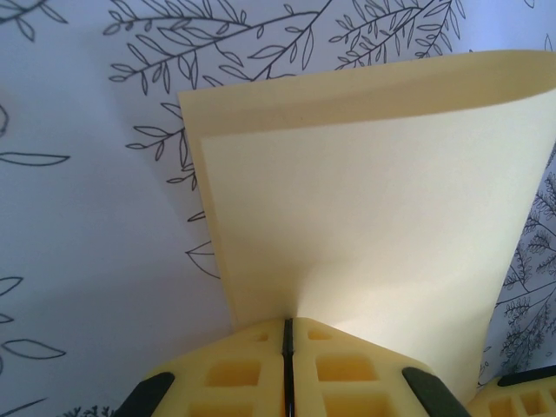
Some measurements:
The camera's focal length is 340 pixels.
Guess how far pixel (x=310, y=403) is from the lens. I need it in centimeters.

5 cm

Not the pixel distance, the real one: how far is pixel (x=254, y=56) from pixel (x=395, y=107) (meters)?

0.04 m

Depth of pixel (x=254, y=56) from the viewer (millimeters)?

74 mm

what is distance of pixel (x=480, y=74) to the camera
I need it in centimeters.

10 cm

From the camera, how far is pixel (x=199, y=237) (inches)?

3 in

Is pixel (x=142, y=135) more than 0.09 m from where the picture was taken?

no

